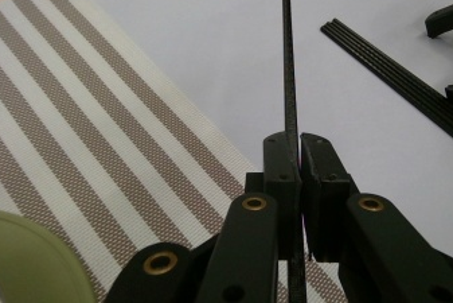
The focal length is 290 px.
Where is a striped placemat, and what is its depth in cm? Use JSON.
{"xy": [110, 164], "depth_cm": 17.9}
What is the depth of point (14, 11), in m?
0.23
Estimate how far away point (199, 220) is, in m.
0.17
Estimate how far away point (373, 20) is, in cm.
29.1
